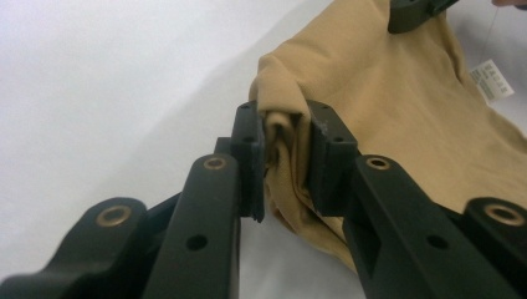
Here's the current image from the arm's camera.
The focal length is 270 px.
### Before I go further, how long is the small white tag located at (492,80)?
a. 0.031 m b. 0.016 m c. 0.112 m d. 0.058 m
a

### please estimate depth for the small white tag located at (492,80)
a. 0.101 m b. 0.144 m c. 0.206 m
c

